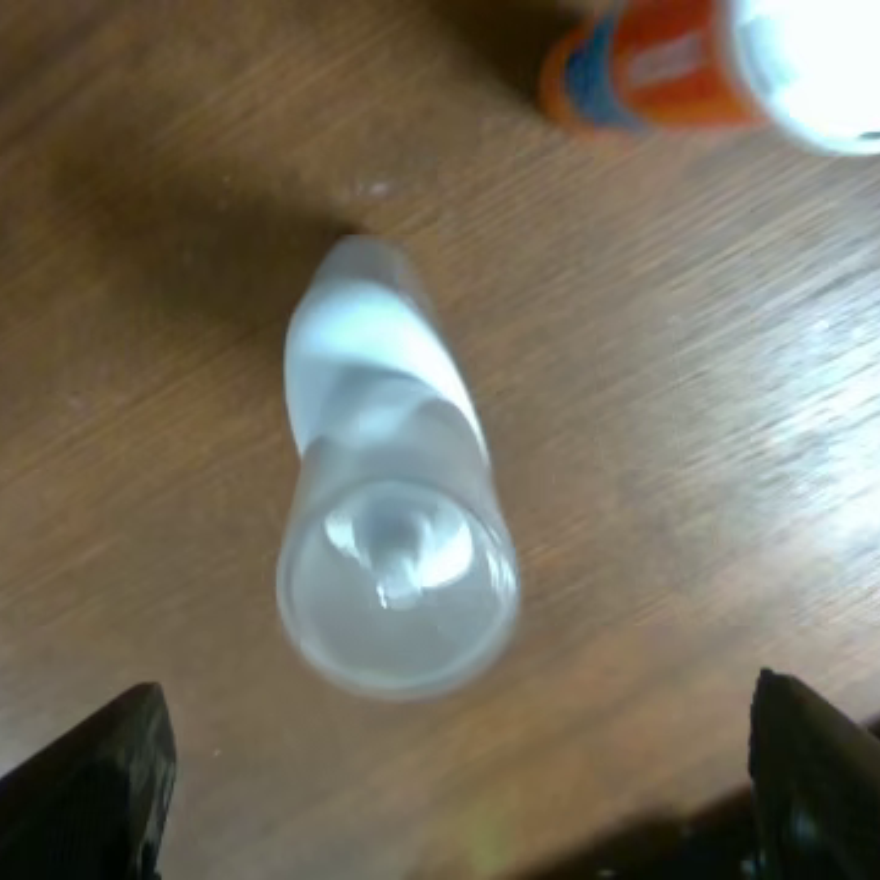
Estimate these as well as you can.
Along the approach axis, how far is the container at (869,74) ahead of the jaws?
I'd say 24 mm.
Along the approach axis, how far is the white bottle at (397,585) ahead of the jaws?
I'd say 20 mm.
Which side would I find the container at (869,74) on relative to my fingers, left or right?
Right, that's it.
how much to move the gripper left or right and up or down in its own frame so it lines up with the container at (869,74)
It's 48 mm to the right and 71 mm up.
